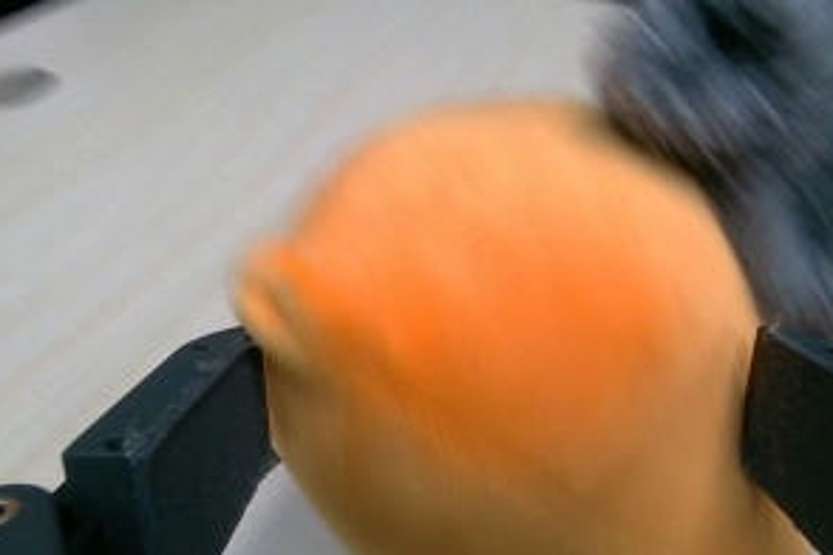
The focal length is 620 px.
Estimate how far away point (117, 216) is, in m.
0.274
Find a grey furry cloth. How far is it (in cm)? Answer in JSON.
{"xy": [757, 80], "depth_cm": 12.0}
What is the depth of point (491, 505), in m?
0.086
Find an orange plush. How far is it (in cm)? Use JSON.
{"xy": [497, 304], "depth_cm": 8.9}
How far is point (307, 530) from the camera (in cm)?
17.3
